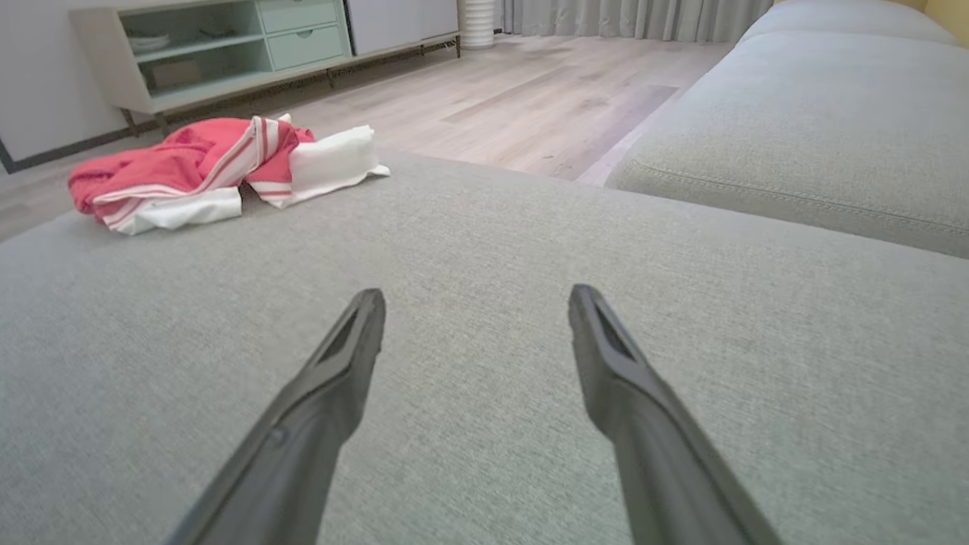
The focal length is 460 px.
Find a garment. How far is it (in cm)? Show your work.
Position in the image: (163, 185)
Endpoints: (73, 198), (372, 137)
Size in pixels = sqrt((372 - 73)^2 + (198 - 137)^2) = 305 px
Real size: about 26.0 cm
Distance = focal length * real size / size in pixels = 460 * 26.0 / 305 = 39.2 cm
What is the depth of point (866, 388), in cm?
19.2
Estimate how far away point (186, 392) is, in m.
0.23
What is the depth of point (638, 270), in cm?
27.4
